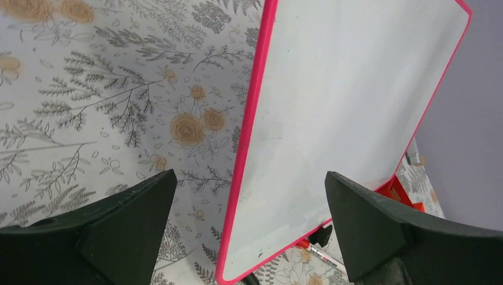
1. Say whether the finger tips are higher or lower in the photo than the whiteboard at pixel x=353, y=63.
lower
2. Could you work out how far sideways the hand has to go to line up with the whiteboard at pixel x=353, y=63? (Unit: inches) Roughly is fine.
3 inches to the right
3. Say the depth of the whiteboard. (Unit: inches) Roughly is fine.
around 8 inches
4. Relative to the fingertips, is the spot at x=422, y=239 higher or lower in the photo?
lower
